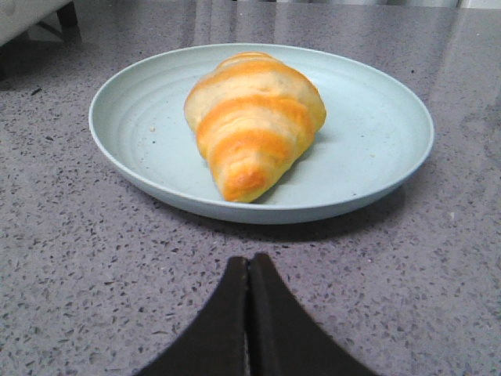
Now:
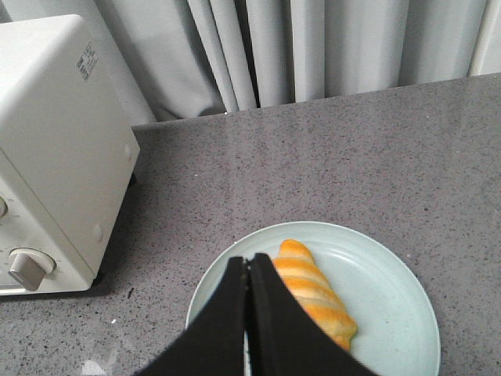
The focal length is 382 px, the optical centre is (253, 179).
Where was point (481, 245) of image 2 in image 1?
[475, 98]
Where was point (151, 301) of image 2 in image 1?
[61, 100]
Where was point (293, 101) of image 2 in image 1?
[273, 3]
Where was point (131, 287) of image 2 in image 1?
[39, 88]
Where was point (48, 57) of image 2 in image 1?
out of view
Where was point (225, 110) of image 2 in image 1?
[196, 3]
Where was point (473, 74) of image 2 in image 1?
[461, 6]
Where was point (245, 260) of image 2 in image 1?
on the gripper
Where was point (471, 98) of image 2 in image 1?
[460, 18]
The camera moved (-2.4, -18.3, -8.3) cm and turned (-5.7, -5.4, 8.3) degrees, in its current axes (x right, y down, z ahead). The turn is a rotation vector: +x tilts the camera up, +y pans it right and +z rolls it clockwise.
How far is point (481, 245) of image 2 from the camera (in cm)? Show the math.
Match in image 1: (475, 98)
Lens distortion: small
Without the rotation = (475, 98) rotated by (5.7, 5.4, -8.3) degrees = (516, 14)
Parallax in y = 14 - 245 = -231 px
Pixels from centre = 14 - 179 = -165 px
Depth = (focal length * move down - pixels from centre * move ahead) / parallax = (382 * (-18.3) - (-165) * (-8.3)) / (-231) = (-6990.6 - 1369.5) / (-231) = -8360.1 / (-231) = 36.2 cm
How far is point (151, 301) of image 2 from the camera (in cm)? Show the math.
Match in image 1: (61, 100)
Lens distortion: small
Without the rotation = (61, 100) rotated by (5.7, 5.4, -8.3) degrees = (89, 90)
Parallax in y = 90 - 301 = -211 px
Pixels from centre = 90 - 179 = -89 px
Depth = (focal length * move down - pixels from centre * move ahead) / parallax = (382 * (-18.3) - (-89) * (-8.3)) / (-211) = (-6990.6 - 738.7) / (-211) = -7729.3 / (-211) = 36.6 cm
